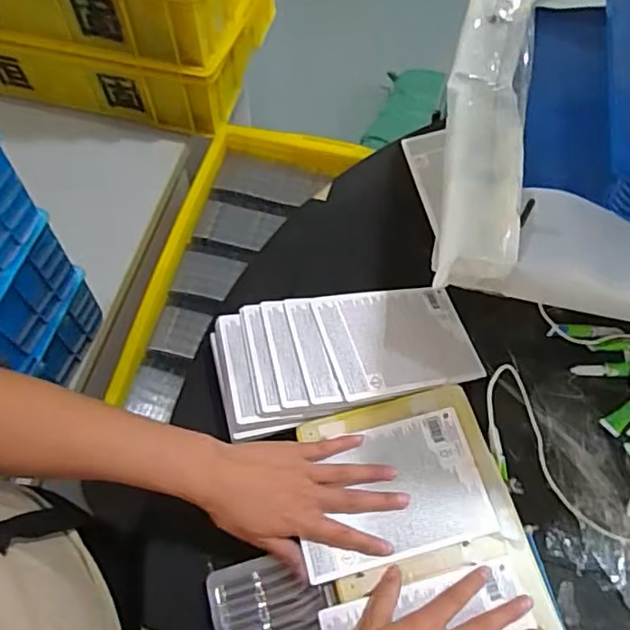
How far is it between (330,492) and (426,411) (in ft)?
0.404

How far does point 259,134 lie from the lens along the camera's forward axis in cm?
101.0

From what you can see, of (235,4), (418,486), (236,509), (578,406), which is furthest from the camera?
(235,4)

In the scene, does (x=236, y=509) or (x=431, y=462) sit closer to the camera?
(x=236, y=509)

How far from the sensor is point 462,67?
607mm

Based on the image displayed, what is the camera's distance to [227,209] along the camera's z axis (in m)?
0.979

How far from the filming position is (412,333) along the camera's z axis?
61.0cm

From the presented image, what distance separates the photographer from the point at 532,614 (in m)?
0.477

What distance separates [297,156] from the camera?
40.25 inches

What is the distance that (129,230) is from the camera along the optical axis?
35.94 inches

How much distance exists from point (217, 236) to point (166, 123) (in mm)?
231

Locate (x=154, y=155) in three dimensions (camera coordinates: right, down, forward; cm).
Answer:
(-27.1, -26.9, 99.3)

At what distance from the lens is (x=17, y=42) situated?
0.934 m

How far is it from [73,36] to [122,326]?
45.4 cm

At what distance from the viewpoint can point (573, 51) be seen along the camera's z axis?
0.604 metres

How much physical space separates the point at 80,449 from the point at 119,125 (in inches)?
30.13

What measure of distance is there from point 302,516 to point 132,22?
73.9 centimetres

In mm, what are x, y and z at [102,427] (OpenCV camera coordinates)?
(-158, 84, 437)

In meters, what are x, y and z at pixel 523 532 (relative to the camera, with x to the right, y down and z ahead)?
(0.179, 0.187, 0.507)

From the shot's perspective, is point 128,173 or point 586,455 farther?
point 128,173

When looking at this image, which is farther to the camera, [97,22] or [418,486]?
[97,22]

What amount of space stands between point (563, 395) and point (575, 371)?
31 mm

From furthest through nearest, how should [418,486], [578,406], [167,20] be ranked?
1. [167,20]
2. [578,406]
3. [418,486]
